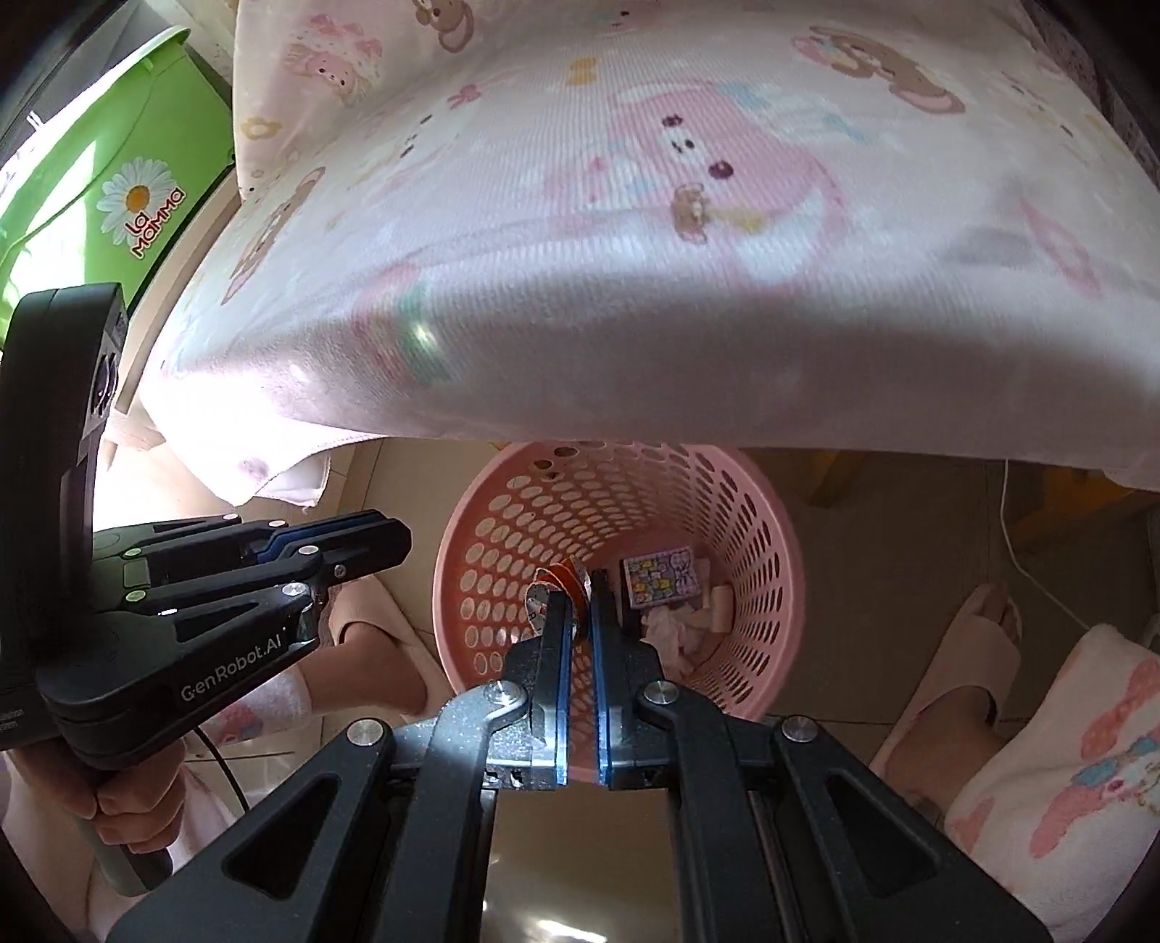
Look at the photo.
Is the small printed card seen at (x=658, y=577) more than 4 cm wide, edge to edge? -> Yes
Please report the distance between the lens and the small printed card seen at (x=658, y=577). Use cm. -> 44.2
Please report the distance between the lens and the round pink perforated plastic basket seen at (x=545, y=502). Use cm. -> 37.2
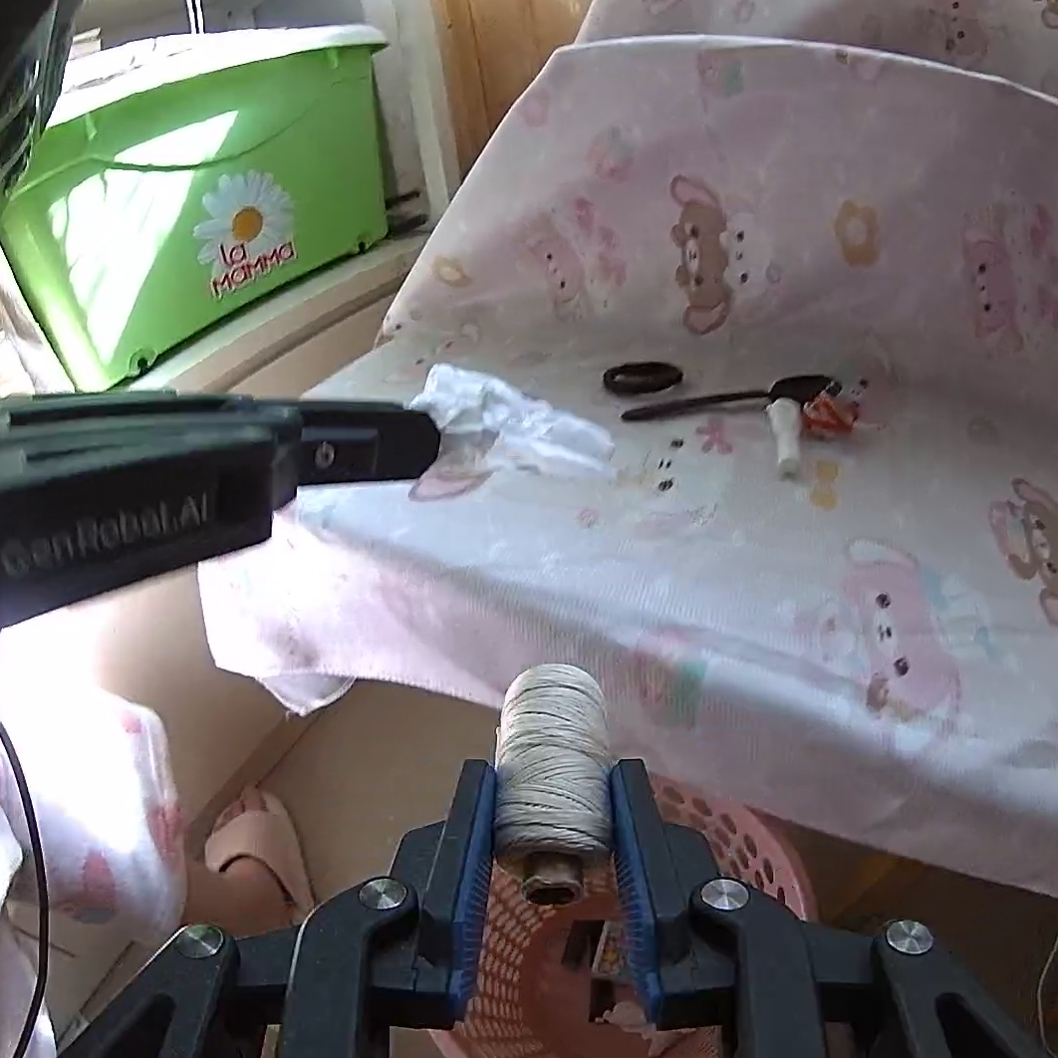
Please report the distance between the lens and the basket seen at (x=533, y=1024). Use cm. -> 44.9
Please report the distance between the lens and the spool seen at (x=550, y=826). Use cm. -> 10.4
